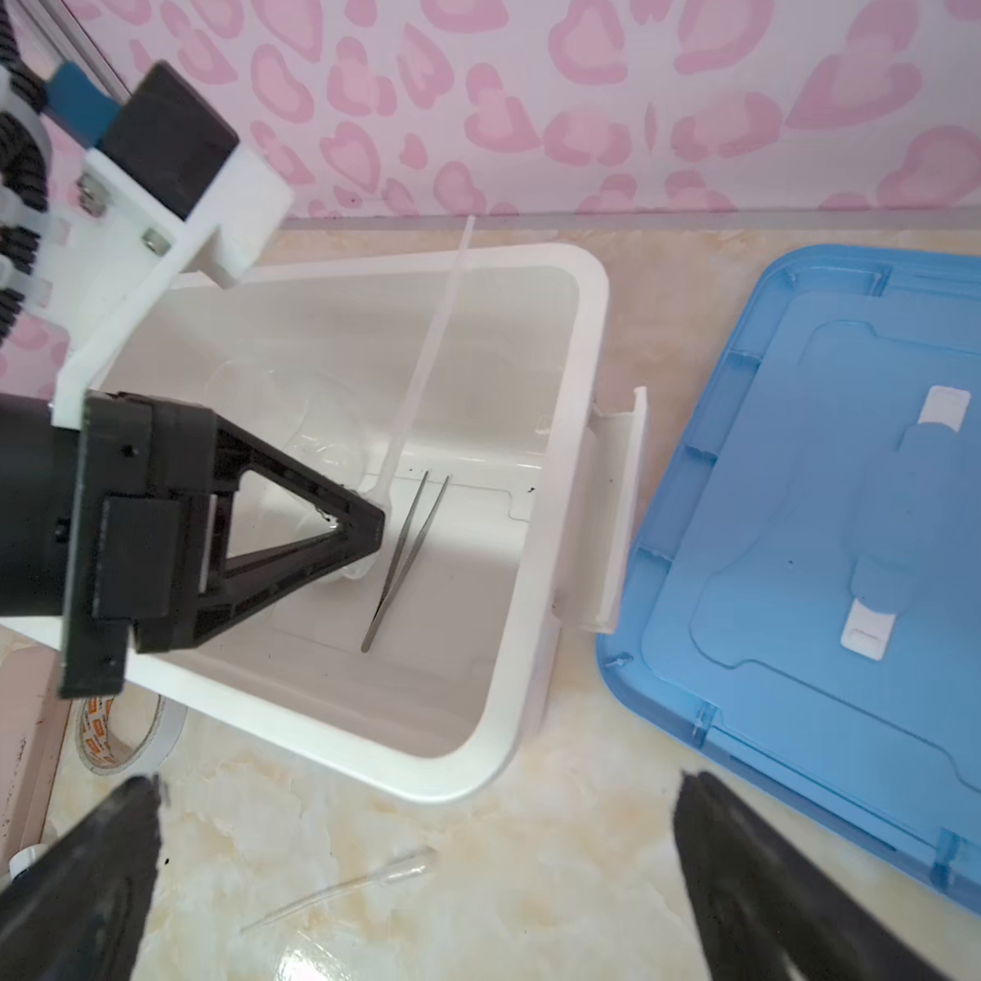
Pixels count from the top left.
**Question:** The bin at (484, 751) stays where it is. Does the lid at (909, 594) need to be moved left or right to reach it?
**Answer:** Left

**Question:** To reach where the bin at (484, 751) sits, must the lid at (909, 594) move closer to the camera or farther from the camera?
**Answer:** Closer

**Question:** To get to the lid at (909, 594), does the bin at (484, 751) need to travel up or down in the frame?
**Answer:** Up

